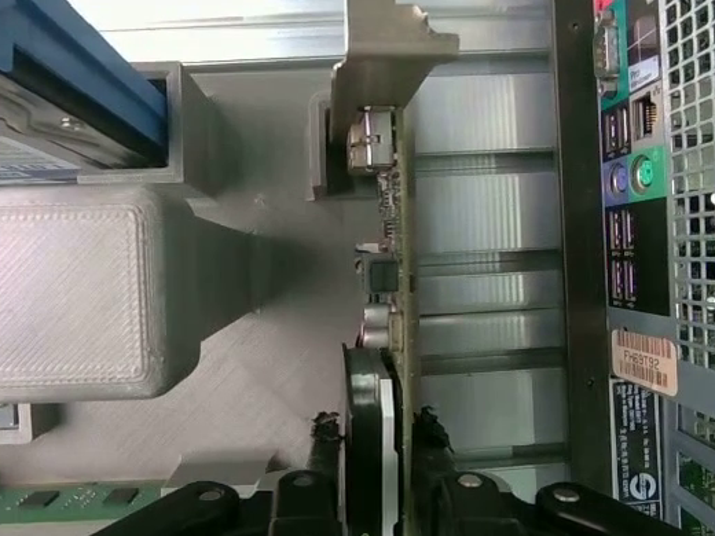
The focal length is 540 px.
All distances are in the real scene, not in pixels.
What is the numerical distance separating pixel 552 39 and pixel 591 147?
0.143 ft

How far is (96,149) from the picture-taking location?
0.485 ft

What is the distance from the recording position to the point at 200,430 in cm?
21.0

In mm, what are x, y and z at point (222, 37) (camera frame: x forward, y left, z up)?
(213, 53, 91)

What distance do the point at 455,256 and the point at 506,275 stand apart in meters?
0.022

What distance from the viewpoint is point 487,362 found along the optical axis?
21.9cm

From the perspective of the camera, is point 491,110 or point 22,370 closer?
point 22,370

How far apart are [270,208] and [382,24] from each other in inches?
5.04

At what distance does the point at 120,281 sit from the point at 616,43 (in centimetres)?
18.3

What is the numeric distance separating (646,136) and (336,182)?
102 mm

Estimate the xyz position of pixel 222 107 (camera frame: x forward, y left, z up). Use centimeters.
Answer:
(21.0, 5.3, 6.2)

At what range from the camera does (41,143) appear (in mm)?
139

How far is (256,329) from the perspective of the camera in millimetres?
211

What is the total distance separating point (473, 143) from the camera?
21.7 centimetres

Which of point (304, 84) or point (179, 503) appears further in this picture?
point (304, 84)

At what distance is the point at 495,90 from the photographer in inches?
8.52

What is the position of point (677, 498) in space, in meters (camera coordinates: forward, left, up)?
(0.195, -0.116, -0.084)

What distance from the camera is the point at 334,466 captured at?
12.0 cm

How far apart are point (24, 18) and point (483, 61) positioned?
168 millimetres

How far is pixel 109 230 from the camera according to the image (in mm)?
68

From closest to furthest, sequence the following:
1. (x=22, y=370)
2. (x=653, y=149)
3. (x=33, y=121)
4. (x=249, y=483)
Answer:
(x=22, y=370) → (x=33, y=121) → (x=653, y=149) → (x=249, y=483)

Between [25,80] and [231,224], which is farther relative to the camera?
[231,224]

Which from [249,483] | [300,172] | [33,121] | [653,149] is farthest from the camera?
[300,172]
